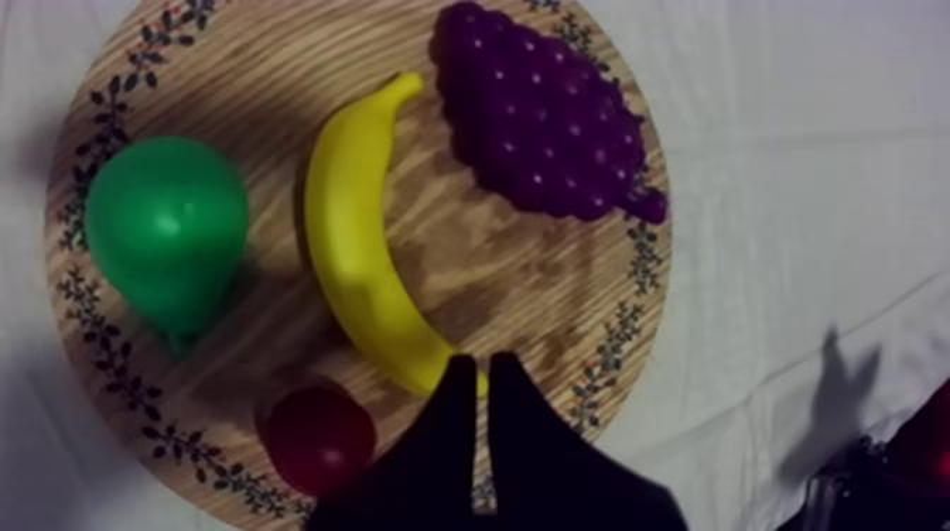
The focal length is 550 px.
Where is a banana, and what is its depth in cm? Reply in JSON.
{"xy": [355, 243], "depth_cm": 22.8}
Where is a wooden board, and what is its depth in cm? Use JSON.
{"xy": [496, 287], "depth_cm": 28.5}
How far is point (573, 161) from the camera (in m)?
0.239
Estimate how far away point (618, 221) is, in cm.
29.9
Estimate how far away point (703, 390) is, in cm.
34.3
